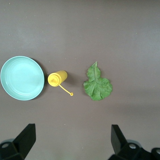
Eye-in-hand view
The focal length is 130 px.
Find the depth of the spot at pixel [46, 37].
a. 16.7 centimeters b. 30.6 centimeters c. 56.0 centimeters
c
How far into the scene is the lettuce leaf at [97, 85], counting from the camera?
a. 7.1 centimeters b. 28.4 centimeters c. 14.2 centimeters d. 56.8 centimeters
d
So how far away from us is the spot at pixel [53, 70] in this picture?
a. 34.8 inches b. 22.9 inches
b
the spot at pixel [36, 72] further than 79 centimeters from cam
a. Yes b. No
b
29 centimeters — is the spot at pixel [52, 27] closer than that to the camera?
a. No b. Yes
a
